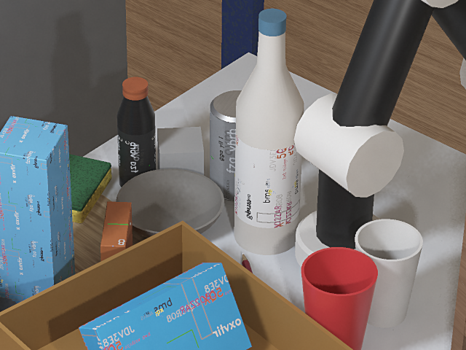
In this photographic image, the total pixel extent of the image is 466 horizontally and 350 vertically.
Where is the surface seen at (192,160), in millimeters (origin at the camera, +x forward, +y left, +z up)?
(2190, 49, 18)

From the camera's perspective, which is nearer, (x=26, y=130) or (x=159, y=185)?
(x=26, y=130)

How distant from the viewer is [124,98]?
2146 millimetres

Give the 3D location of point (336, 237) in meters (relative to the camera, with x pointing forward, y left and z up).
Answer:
(2.057, -0.116, -0.070)

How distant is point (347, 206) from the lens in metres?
2.029

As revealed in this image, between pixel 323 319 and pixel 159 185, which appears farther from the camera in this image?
pixel 159 185

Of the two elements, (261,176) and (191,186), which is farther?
(191,186)

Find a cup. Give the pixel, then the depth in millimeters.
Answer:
(392, 267), 1948 millimeters

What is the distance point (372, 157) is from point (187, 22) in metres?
2.172

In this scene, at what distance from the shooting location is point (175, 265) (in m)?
2.061

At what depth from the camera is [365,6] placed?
4.177m

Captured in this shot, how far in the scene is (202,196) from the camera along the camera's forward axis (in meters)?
2.175

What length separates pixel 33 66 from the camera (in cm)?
250.3

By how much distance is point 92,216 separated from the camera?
216.5 cm

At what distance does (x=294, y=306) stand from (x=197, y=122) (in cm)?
46.6

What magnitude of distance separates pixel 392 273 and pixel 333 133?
0.544 feet

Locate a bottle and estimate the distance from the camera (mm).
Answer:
(135,130), 2151 mm

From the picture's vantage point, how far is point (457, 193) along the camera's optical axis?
7.258 feet

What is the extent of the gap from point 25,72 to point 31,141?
0.592 metres
